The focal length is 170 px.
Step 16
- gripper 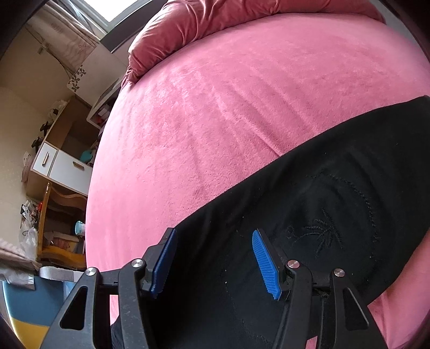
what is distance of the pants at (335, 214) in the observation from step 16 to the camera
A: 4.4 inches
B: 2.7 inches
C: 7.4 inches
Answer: A: 4.4 inches
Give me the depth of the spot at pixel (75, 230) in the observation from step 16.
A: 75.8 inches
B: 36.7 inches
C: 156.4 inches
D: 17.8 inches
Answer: B: 36.7 inches
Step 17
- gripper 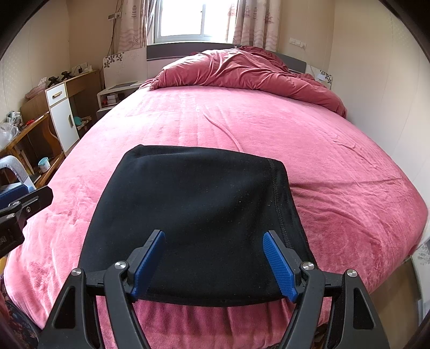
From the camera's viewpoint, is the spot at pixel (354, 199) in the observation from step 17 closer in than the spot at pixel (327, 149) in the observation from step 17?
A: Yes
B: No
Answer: A: Yes
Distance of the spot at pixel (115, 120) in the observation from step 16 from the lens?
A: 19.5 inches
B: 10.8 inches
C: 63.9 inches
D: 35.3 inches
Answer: A: 19.5 inches
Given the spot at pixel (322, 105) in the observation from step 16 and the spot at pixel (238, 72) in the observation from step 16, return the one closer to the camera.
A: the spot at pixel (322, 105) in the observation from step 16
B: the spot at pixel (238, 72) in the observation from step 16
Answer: A: the spot at pixel (322, 105) in the observation from step 16
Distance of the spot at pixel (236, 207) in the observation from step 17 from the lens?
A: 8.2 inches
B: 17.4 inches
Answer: A: 8.2 inches
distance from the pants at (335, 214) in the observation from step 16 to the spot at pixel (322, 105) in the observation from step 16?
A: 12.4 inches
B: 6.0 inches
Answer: B: 6.0 inches
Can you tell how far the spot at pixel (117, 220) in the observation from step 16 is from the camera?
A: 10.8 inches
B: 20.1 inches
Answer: A: 10.8 inches
